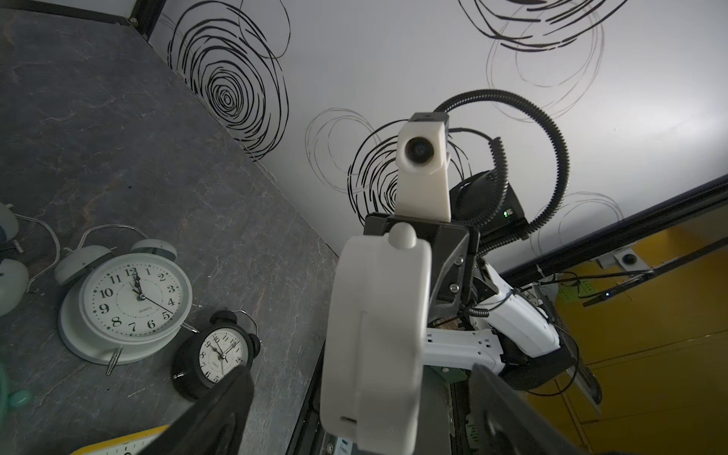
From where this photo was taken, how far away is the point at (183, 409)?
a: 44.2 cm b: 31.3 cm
b
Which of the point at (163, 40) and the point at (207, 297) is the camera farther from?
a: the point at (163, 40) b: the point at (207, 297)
a
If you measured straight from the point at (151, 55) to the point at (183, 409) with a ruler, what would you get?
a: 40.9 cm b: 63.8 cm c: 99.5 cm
b
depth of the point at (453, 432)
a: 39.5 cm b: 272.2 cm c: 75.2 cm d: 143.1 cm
c
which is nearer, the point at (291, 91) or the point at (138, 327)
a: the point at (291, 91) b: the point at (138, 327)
b
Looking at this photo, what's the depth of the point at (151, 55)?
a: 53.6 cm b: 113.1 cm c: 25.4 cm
a
